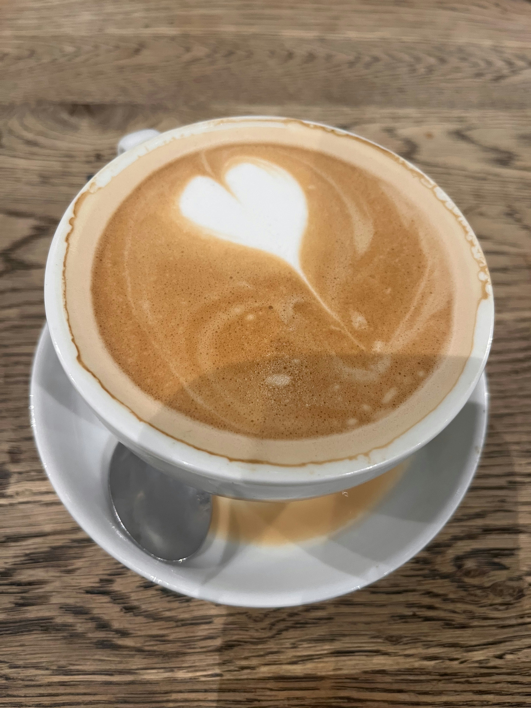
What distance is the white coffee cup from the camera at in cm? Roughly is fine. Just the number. 15
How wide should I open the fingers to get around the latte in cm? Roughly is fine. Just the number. 9
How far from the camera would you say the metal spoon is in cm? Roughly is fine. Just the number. 20
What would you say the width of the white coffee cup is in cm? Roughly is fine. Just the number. 10
